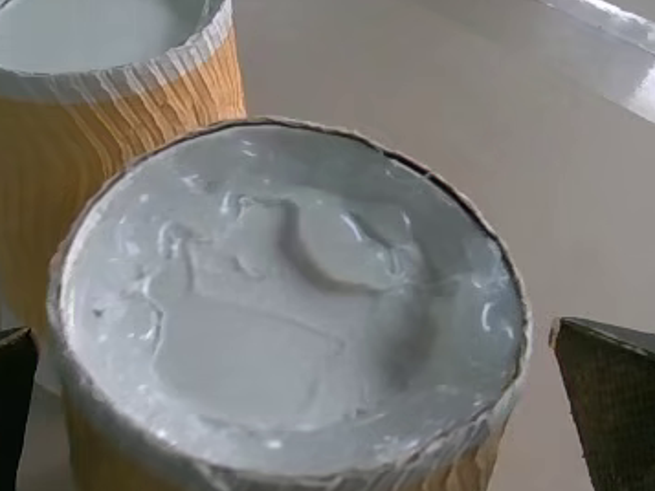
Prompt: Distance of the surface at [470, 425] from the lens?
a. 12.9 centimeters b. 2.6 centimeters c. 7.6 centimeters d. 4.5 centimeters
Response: c

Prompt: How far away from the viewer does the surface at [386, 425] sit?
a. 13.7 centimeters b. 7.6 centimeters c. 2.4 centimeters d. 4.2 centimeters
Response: b

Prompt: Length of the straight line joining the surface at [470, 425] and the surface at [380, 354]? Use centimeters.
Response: 1.2 centimeters

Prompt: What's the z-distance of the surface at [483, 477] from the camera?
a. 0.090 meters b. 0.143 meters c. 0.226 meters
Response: a

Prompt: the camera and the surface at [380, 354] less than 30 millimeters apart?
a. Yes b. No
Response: b

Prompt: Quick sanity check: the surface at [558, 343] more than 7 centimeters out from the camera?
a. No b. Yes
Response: b

